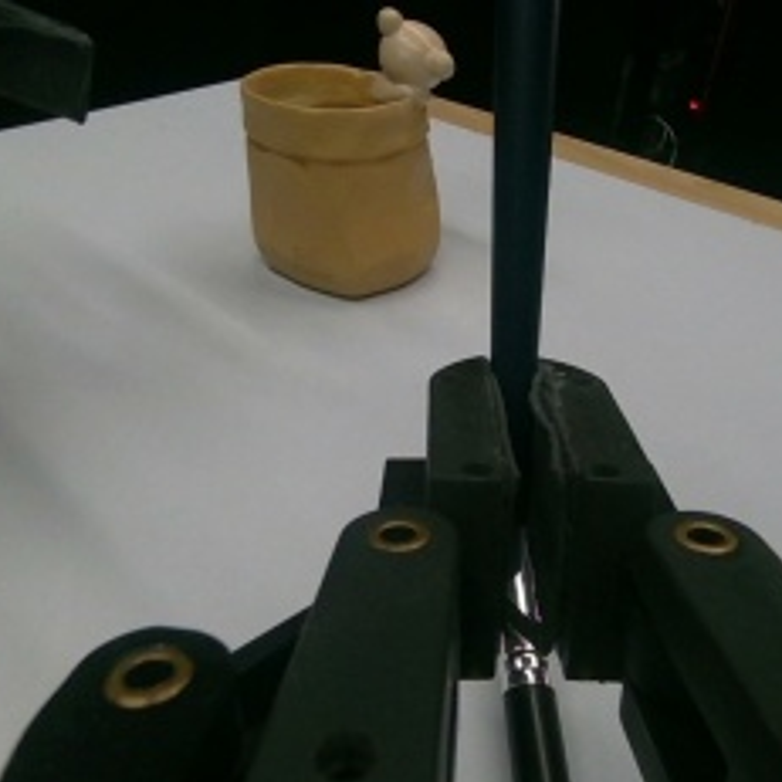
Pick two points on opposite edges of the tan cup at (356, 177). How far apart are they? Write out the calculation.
Actual span ≈ 7.4 cm
Edges: (252, 186), (431, 171)
Apparent span = sqrt((431 - 252)^2 + (186 - 171)^2) = 180 px
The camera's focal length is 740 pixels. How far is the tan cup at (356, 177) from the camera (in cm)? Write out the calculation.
Distance from the camera = focal length * actual span / apparent span = 740 * 7.4 / 180 = 30.4 cm
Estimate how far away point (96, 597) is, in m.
0.190
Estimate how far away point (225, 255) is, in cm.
34.4
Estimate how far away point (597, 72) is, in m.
1.561
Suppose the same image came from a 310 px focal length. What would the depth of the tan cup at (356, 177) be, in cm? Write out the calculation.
Distance from the camera = focal length * actual span / apparent span = 310 * 7.4 / 180 = 12.7 cm
